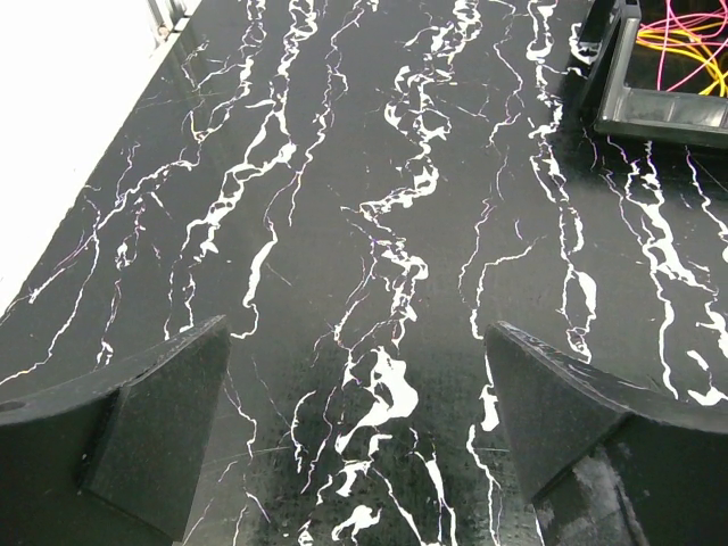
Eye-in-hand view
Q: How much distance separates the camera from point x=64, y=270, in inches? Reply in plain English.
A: I'd estimate 11.0 in.
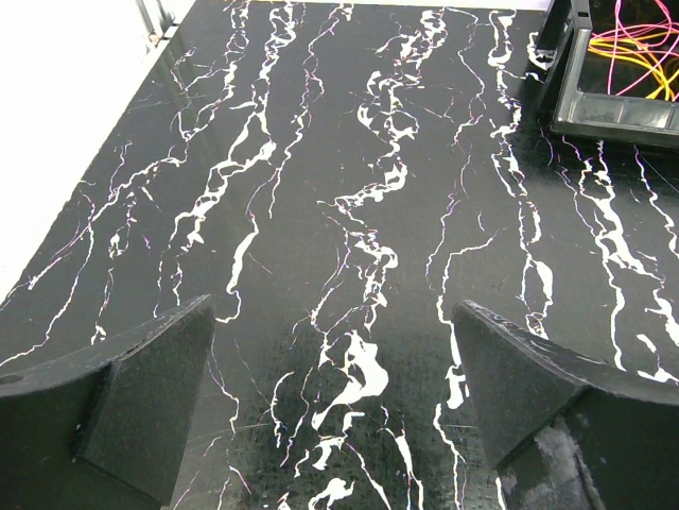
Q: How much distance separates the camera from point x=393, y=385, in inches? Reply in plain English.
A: I'd estimate 9.0 in.
